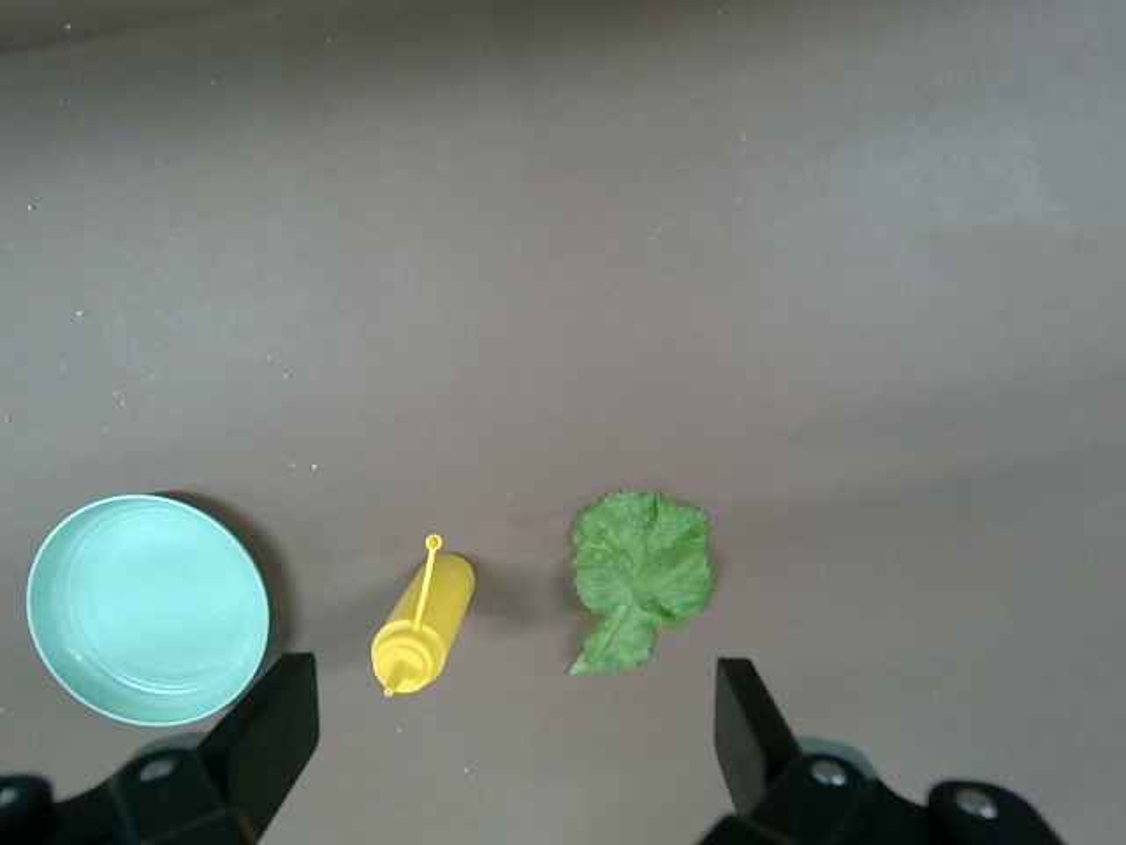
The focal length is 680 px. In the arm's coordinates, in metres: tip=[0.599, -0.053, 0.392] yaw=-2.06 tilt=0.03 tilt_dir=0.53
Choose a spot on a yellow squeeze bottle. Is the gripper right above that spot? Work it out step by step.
Yellow squeeze bottle: at (423, 622)
Going straight down, the gripper lands at: (562, 450)
Error right in the picture ≈ -0.089 m
Error up in the picture ≈ -0.093 m
Picture right, in the arm's axes = (cos(yaw), sin(yaw)) = (cos(-2.06), sin(-2.06)) = (-0.470, -0.883)
Picture up, in the arm's axes = (-sin(yaw), cos(yaw)) = (0.883, -0.470)
Move = error right · picture right + error up · picture up = -0.089 · (-0.470, -0.883) + (-0.093) · (0.883, -0.470) = (-0.040, 0.122) m
Goal = tip + move = (0.599, -0.053) + (-0.040, 0.122) = (0.559, 0.069) m
Length of the move = √((-0.040)² + 0.122²) = 0.128 m
Lined up (within 0.02 m)? 0.128 ≥ 0.02, so no
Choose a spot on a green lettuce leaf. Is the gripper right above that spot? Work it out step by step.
Green lettuce leaf: at (641, 574)
Going straight down, the gripper lands at: (562, 450)
Error right in the picture ≈ 0.063 m
Error up in the picture ≈ -0.101 m
Picture right, in the arm's axes = (cos(yaw), sin(yaw)) = (cos(-2.06), sin(-2.06)) = (-0.470, -0.883)
Picture up, in the arm's axes = (-sin(yaw), cos(yaw)) = (0.883, -0.470)
Move = error right · picture right + error up · picture up = 0.063 · (-0.470, -0.883) + (-0.101) · (0.883, -0.470) = (-0.119, -0.008) m
Goal = tip + move = (0.599, -0.053) + (-0.119, -0.008) = (0.480, -0.061) m
Length of the move = √((-0.119)² + (-0.008)²) = 0.119 m
Lined up (within 0.02 m)? 0.119 ≥ 0.02, so no
